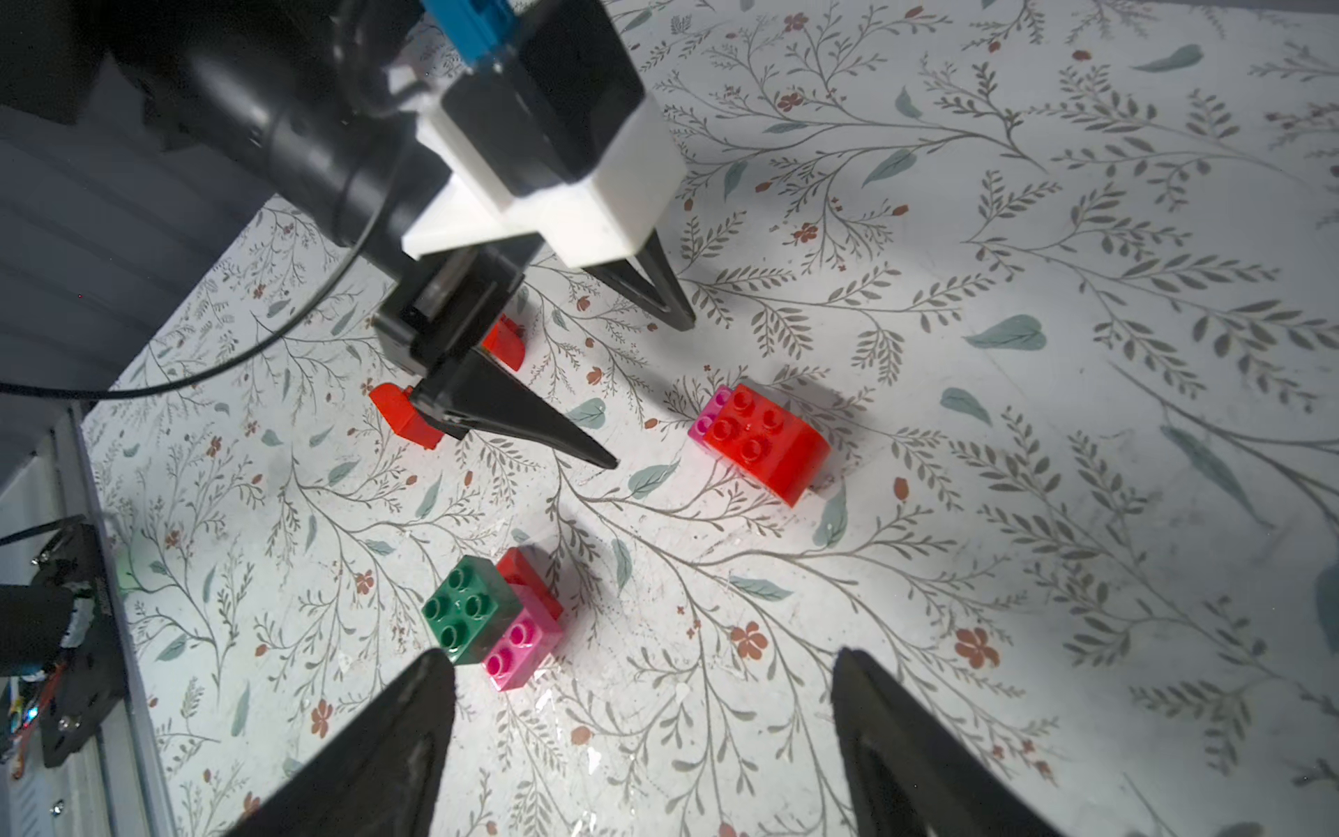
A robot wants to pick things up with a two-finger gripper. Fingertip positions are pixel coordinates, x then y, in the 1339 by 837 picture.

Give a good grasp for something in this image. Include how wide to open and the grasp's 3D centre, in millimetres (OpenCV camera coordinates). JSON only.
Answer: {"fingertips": [[451, 691], [558, 557]], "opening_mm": 79, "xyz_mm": [-70, 97, 231]}

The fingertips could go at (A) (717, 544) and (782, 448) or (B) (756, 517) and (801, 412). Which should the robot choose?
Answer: B

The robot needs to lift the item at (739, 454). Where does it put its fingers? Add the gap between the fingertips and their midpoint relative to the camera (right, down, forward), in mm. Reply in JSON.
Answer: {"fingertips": [[739, 506], [800, 409]], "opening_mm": 55, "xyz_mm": [61, 22, 234]}

